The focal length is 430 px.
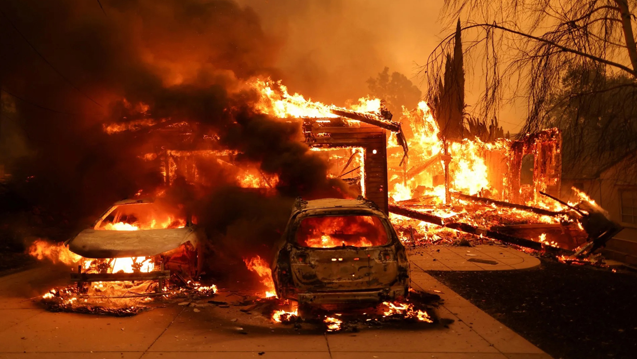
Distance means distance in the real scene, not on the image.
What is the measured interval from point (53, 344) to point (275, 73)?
621 inches

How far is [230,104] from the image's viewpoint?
1098cm

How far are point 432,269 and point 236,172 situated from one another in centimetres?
554

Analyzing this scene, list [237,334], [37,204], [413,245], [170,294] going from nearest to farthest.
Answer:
1. [237,334]
2. [170,294]
3. [413,245]
4. [37,204]

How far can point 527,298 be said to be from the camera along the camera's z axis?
21.5 ft

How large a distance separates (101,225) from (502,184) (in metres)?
19.3

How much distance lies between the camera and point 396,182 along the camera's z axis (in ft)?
84.5

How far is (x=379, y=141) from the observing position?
39.5 ft

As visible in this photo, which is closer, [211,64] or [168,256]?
[168,256]

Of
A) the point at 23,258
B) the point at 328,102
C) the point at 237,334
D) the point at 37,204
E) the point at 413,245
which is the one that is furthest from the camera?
the point at 328,102

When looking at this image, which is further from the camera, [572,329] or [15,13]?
[15,13]

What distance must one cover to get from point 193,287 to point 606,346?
5.60m

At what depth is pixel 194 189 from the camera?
1009cm

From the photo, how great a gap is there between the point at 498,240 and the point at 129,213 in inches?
368

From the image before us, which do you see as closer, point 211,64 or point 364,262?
point 364,262

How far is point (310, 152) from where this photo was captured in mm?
10829

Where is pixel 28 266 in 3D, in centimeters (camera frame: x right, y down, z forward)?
(-634, 189, 932)

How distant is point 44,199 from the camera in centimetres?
1480

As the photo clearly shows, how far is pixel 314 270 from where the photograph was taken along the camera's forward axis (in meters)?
5.29

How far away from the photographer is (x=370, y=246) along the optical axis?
5511 millimetres

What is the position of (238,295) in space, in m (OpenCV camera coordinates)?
(-1.28, 1.84, 6.79)

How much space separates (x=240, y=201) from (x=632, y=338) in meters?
6.92

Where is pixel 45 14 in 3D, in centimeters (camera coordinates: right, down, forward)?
(-1020, -616, 1597)
